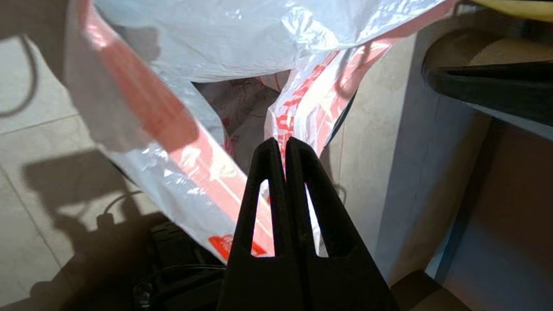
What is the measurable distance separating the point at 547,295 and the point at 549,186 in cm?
32.8

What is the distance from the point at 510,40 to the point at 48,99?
79.2 centimetres

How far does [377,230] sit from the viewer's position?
1084 mm

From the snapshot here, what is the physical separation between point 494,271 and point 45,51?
53.37 inches

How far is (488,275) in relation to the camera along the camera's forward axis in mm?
1211

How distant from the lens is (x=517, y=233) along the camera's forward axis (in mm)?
1093

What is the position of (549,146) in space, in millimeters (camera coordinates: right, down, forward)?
(692, -21, 952)

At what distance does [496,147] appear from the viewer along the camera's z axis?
1.090m

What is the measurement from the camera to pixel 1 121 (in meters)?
0.438

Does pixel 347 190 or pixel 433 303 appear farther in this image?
pixel 433 303

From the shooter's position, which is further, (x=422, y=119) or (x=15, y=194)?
(x=422, y=119)

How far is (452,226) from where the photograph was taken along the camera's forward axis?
130.8cm

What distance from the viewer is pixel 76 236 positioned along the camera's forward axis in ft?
1.865

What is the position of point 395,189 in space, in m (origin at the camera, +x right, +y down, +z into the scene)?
(0.334, 0.097, 1.028)

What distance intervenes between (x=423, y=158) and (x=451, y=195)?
0.271m

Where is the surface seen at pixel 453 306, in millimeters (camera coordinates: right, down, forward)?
(600, 514, 1230)

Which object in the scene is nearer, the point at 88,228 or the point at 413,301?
the point at 88,228

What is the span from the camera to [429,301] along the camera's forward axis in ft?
4.095

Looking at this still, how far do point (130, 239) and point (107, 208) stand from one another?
0.278ft

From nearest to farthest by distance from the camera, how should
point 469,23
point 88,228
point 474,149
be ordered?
point 88,228, point 469,23, point 474,149

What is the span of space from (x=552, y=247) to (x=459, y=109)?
0.454m

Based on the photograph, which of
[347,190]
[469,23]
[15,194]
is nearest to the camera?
[15,194]

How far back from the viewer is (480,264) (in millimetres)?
1234
